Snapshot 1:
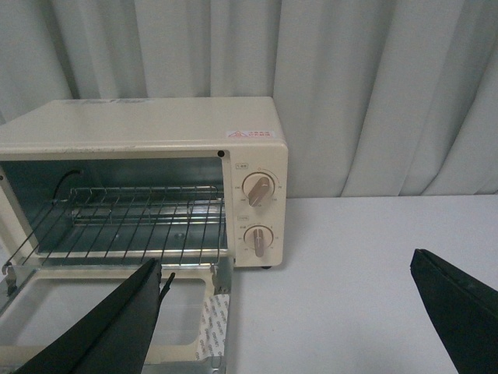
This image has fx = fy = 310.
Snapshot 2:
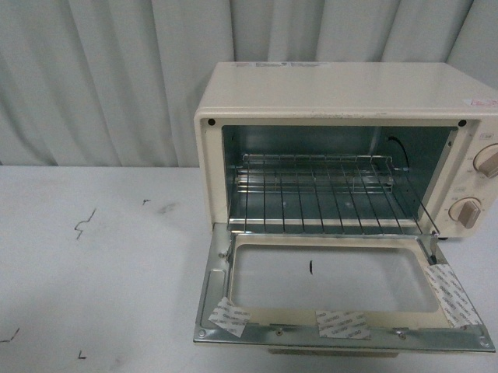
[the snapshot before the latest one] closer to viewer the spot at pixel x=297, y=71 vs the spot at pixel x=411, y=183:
The spot at pixel x=297, y=71
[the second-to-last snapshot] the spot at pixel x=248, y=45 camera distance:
17.8 inches
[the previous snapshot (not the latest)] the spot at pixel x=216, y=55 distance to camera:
17.8 inches
